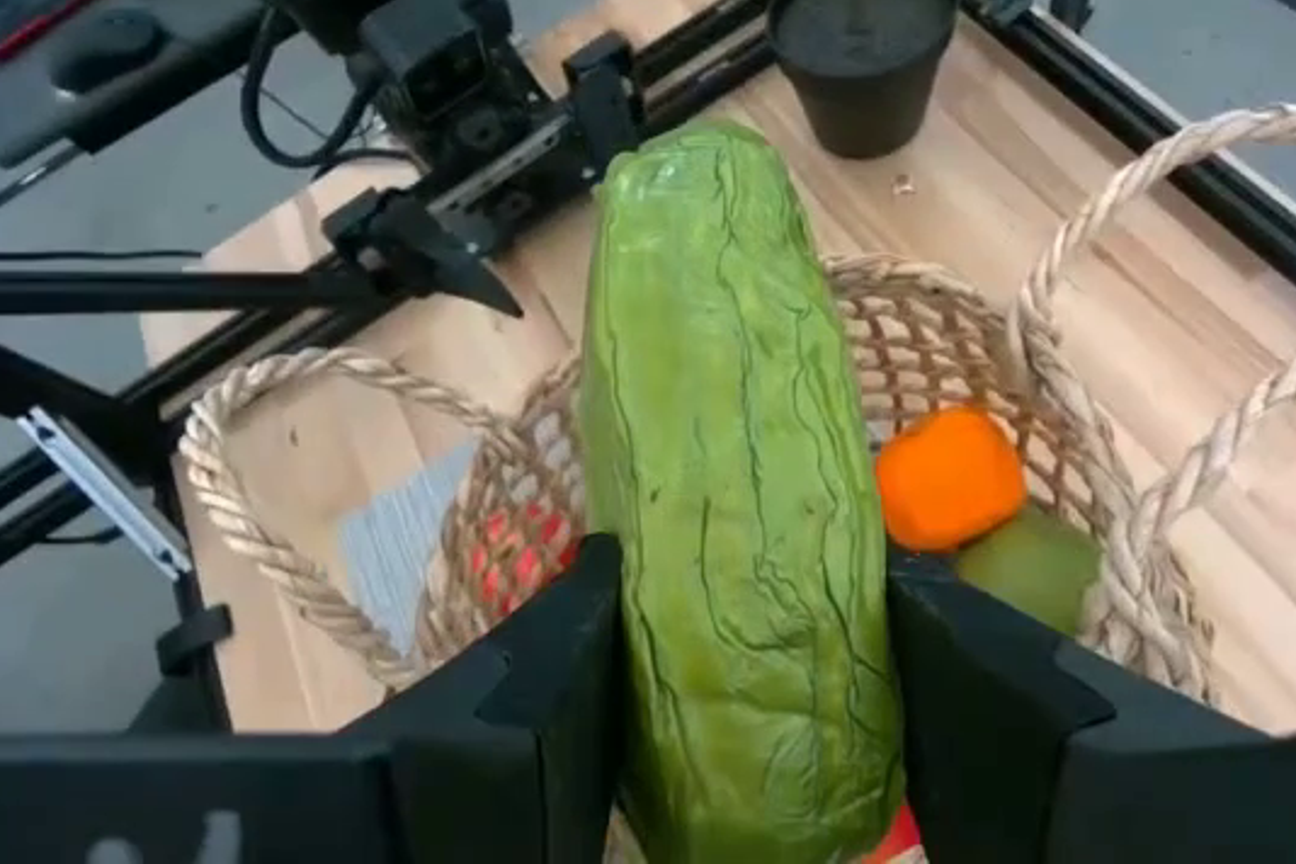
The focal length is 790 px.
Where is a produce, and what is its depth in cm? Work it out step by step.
Position in the image: (947, 464)
Opposite edges: (915, 424), (975, 535)
Size in the image = sqrt((975 - 915)^2 + (535 - 424)^2) = 126 px
Physical size: about 6.1 cm
Distance from the camera = focal length * physical size / size in the image = 790 * 6.1 / 126 = 38.2 cm
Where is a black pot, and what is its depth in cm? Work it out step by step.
Position in the image: (862, 40)
Opposite edges: (785, 74), (935, 74)
Size in the image = 935 - 785 = 150 px
Physical size: about 9.5 cm
Distance from the camera = focal length * physical size / size in the image = 790 * 9.5 / 150 = 50.0 cm
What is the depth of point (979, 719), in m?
0.074
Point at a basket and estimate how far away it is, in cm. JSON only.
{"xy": [947, 353], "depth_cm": 37.6}
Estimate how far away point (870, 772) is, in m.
0.085
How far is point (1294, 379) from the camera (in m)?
0.219
